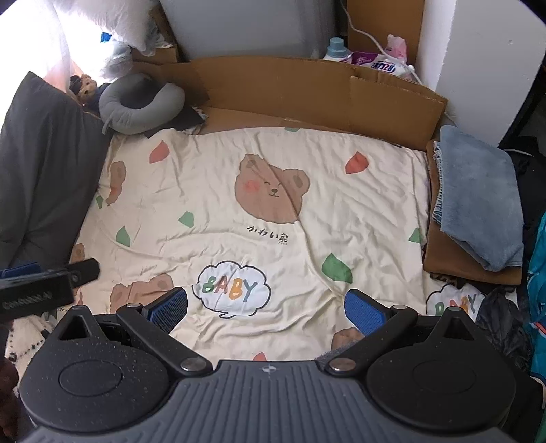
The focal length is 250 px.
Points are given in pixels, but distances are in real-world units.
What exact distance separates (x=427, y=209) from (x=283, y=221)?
349mm

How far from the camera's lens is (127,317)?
7.7 centimetres

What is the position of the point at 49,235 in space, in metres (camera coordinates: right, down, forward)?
(-0.696, -0.001, 0.586)

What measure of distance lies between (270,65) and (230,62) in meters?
0.13

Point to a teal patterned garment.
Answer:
(539, 273)

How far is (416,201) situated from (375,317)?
547 millimetres

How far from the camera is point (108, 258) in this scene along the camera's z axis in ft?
2.07

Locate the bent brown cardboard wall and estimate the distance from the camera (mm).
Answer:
(307,89), 618 mm

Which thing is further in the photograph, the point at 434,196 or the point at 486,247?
the point at 434,196

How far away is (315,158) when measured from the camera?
0.64m

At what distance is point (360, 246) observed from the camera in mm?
522

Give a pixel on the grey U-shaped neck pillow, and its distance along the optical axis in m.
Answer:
(137,106), 0.700 m

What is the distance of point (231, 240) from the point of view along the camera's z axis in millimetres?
593

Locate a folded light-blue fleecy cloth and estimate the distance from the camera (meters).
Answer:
(478,198), 0.381 meters

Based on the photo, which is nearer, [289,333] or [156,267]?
[289,333]

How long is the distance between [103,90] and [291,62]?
2.171ft

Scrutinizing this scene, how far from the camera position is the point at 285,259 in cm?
54.9

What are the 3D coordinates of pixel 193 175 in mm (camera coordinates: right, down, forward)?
(-217, -171, 687)

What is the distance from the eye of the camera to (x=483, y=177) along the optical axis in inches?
15.54

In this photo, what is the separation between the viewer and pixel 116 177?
72.1 centimetres

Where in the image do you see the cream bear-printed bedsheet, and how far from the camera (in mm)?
[205, 191], 659 mm

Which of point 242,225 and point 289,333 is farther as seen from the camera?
point 242,225
